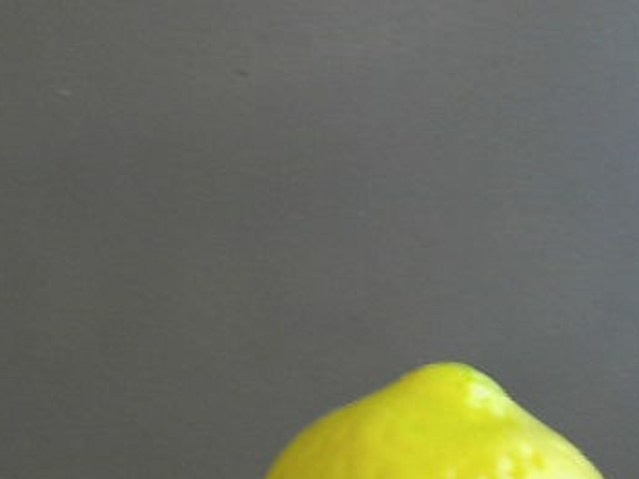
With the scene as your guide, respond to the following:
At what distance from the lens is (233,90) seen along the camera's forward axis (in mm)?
233

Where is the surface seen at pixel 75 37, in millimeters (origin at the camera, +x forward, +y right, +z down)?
(240, -69, -57)

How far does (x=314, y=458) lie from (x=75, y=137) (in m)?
0.149

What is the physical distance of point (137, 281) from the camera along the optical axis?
0.724 ft

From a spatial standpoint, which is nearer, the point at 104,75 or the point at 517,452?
the point at 517,452

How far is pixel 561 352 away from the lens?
211 mm

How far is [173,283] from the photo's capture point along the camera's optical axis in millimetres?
220

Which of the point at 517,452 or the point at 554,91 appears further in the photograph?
the point at 554,91

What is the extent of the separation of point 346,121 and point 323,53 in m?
0.021

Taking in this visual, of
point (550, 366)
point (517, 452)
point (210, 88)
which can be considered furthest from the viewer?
point (210, 88)

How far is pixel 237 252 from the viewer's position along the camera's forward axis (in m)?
0.221

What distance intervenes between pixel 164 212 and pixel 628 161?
0.123 meters

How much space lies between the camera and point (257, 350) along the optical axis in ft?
0.704

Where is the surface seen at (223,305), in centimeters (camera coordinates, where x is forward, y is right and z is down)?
(21.8, -2.5, 1.7)

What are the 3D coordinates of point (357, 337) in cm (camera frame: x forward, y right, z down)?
(21.4, 1.0, 2.5)

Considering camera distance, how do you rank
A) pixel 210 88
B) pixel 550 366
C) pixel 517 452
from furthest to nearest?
pixel 210 88 → pixel 550 366 → pixel 517 452

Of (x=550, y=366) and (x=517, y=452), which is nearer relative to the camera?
(x=517, y=452)

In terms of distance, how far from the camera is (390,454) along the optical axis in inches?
4.10

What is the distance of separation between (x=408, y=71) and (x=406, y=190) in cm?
3.4

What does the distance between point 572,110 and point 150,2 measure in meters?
0.121

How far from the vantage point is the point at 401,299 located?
0.216 meters

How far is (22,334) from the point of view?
219mm

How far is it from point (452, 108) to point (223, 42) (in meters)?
0.066
